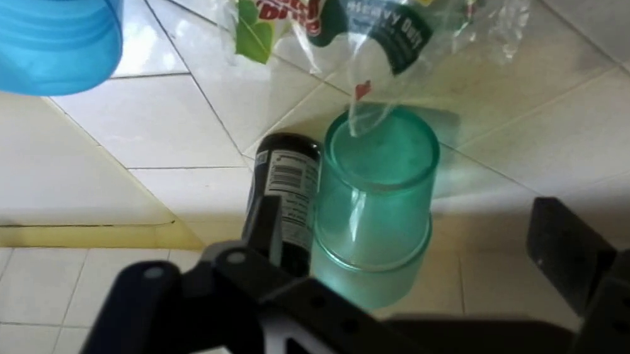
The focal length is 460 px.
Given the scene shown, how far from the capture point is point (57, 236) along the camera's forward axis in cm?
54.6

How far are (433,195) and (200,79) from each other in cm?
20.8

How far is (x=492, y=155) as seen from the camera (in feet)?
1.046

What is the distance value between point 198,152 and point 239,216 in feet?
0.371

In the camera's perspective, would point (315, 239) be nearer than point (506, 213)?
Yes

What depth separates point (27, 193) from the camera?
18.52 inches

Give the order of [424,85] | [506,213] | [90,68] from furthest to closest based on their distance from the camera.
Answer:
[506,213]
[424,85]
[90,68]

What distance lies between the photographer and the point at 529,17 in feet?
0.695

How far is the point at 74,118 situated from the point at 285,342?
290mm

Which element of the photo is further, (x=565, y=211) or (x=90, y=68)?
(x=90, y=68)

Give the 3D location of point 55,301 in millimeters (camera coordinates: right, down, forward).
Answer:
(-291, 140, 525)

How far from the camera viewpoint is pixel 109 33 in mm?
214

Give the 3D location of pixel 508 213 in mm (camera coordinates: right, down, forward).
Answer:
(163, 30, 391)

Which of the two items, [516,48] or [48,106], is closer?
[516,48]

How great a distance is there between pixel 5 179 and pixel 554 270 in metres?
0.485

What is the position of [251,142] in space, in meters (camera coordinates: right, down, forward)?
(-0.044, -0.025, 0.324)

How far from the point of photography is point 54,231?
1.772ft

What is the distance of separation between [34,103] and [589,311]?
34.8cm

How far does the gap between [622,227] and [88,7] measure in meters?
0.425

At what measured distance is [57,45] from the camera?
0.719 feet

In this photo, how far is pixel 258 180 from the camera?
29.5cm

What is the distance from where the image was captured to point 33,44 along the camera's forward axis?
21.9cm

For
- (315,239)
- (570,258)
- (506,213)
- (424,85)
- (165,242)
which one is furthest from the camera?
(165,242)
